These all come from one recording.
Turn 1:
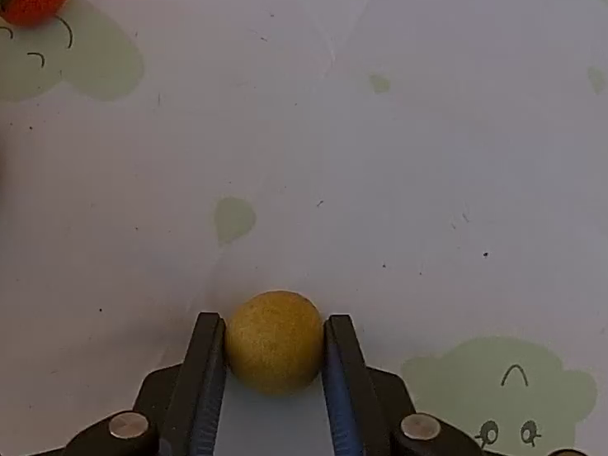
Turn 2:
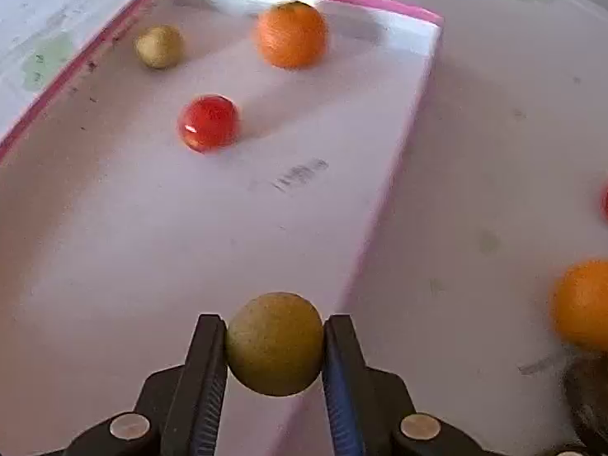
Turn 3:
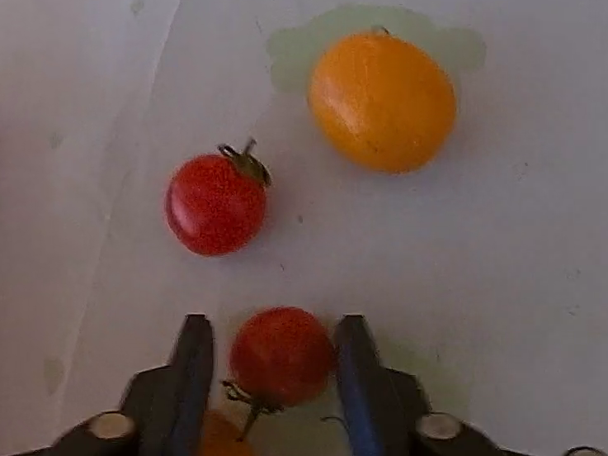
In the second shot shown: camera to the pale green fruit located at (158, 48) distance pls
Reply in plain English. I'd say 10.9 inches.
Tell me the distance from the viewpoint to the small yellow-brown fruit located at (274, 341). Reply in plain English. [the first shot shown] I'd say 4.2 inches.
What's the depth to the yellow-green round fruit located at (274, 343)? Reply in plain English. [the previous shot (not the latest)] I'd say 4.4 inches.
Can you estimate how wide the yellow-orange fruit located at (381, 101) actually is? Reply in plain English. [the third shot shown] About 1.5 inches.
